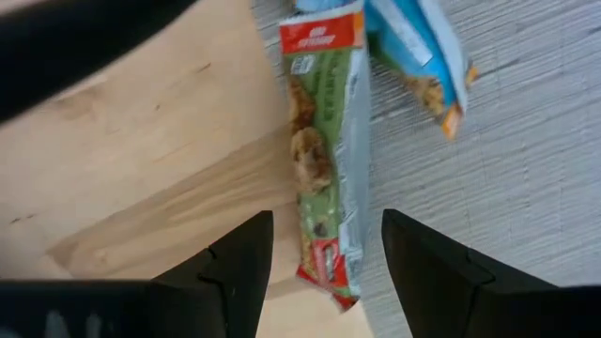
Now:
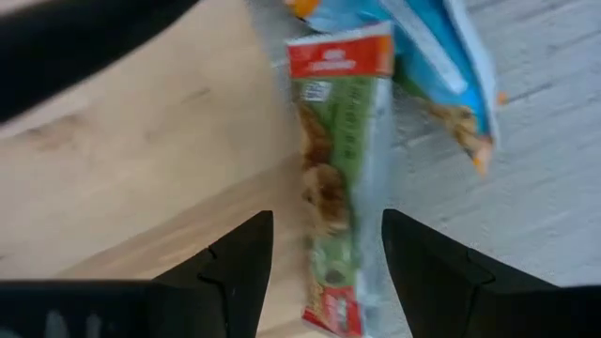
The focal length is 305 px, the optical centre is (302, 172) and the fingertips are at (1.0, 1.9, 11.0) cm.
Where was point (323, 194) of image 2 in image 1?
[309, 154]
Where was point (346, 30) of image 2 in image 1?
[327, 9]
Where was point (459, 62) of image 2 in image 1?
[425, 36]
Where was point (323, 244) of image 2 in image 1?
[310, 199]
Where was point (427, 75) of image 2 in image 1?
[399, 49]
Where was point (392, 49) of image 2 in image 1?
[364, 24]
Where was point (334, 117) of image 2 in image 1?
[317, 86]
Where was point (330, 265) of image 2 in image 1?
[316, 218]
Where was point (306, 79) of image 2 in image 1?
[295, 54]
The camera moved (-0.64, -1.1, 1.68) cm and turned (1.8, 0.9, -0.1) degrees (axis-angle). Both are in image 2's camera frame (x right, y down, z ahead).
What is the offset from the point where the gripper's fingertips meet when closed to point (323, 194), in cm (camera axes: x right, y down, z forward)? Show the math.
Same point in image 1: (309, 154)
Lens distortion: small
With the camera's turn undone = (309, 154) rotated by (-1.8, -0.9, 0.1) degrees = (304, 164)
Disparity in y = 164 - 194 = -30 px
Pixels from centre = 164 - 172 = -8 px
Depth = (focal length * move down - pixels from centre * move ahead) / disparity = (305 * (-1.1) - (-8) * 1.68) / (-30) = (-335.5 - (-13.44)) / (-30) = -322.06 / (-30) = 10.7 cm
Right of the camera = (x - centre x) * depth / focal length = (323 - 302) * 10.7 / 305 = 0.7 cm
Down from the camera = (y - centre y) * depth / focal length = (194 - 172) * 10.7 / 305 = 0.8 cm
Offset = (right, down, depth) - fingertips = (0.7, 0.8, 10.7) - (1.0, 1.9, 11.0) = (-0.3, -1.1, -0.3) cm
If I closed now, would that point be between the fingertips? maybe
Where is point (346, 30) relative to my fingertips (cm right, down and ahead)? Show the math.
Same point in image 1: (327, 9)
Lens distortion: small
With the camera's turn undone = (327, 9) rotated by (-1.8, -0.9, 0.1) degrees = (322, 21)
Disparity in x = 322 - 346 = -24 px
Pixels from centre = 322 - 302 = 20 px
Depth = (focal length * move right - pixels from centre * move ahead) / disparity = (305 * (-0.64) - 20 * 1.68) / (-24) = (-195.2 - 33.6) / (-24) = -228.8 / (-24) = 9.5 cm
Right of the camera = (x - centre x) * depth / focal length = (346 - 302) * 9.5 / 305 = 1.4 cm
Down from the camera = (y - centre y) * depth / focal length = (30 - 172) * 9.5 / 305 = -4.4 cm
Offset = (right, down, depth) - fingertips = (1.4, -4.4, 9.5) - (1.0, 1.9, 11.0) = (0.4, -6.3, -1.5) cm
If I closed now, would that point be between the fingertips? no
